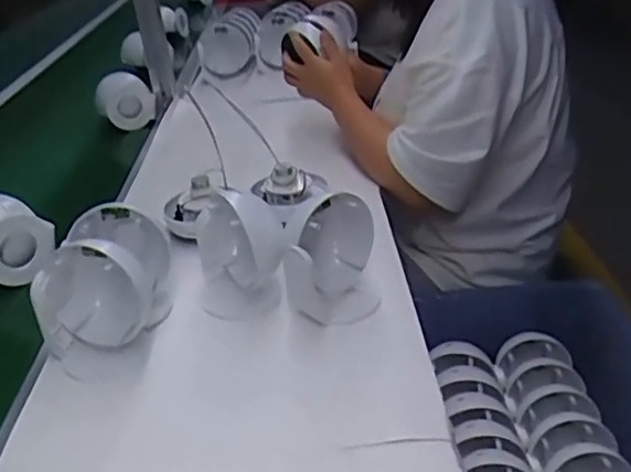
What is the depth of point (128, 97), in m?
1.260
